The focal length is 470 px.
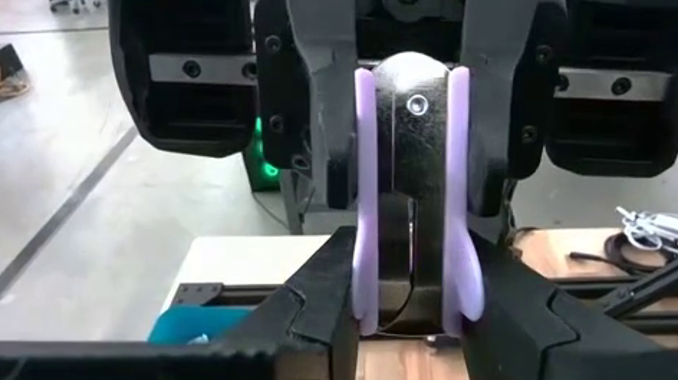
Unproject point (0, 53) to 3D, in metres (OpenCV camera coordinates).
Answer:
(-2.362, -0.957, 3.345)

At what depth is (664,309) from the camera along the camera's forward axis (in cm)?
54.0

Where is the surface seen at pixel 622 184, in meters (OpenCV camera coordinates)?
(1.252, -0.025, 1.968)

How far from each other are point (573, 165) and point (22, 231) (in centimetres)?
252.2

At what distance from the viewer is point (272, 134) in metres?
0.150

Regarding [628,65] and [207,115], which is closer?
[628,65]

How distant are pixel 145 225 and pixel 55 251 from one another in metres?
0.370

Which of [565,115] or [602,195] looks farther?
[602,195]

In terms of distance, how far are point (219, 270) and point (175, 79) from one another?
0.549 metres

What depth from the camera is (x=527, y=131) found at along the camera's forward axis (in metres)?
0.141

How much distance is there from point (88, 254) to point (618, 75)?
2.212 metres

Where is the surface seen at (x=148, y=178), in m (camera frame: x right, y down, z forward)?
(-0.966, -0.060, 2.426)

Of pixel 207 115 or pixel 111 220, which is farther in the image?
pixel 111 220

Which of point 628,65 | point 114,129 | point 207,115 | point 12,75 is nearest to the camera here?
point 628,65

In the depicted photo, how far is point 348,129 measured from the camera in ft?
0.304

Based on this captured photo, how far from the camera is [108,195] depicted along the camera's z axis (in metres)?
2.331

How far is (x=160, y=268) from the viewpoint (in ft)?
6.241

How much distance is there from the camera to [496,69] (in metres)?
0.108

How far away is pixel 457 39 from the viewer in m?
0.155

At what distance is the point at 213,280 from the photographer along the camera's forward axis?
0.662 metres

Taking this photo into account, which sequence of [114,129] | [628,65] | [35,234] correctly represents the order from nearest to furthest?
1. [628,65]
2. [35,234]
3. [114,129]

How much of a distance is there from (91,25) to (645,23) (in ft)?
17.138

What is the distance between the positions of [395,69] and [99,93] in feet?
12.111
